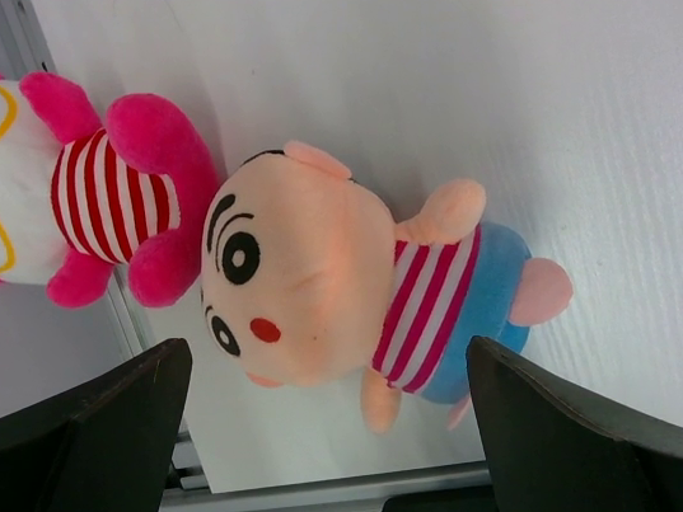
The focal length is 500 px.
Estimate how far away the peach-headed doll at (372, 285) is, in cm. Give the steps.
True span ≈ 15.3 cm
Endpoints: (207, 218), (523, 346)
Apparent span = √((523 − 207)² + (346 − 218)²) = 341 px
Depth = focal length × true span ÷ apparent span = 500 × 15.3 ÷ 341 = 22.4 cm
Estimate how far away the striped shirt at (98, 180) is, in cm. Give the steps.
True span ≈ 6.7 cm
Endpoints: (72, 142), (140, 242)
Apparent span = √((140 − 72)² + (242 − 142)²) = 121 px
Depth = focal length × true span ÷ apparent span = 500 × 6.7 ÷ 121 = 27.7 cm
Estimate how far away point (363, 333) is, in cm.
22.1
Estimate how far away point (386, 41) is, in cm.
26.3
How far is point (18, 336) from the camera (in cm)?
34.9
